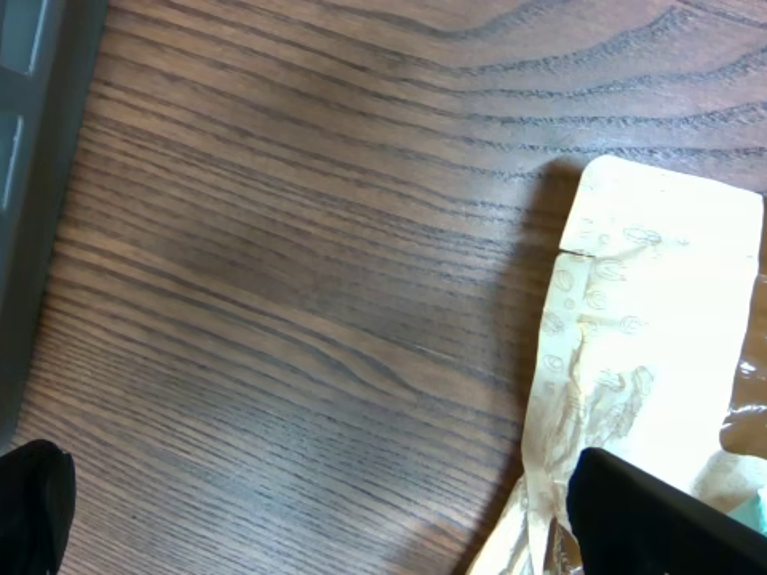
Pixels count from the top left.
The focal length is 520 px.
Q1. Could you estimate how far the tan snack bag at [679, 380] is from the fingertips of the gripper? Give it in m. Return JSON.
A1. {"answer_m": 0.092}

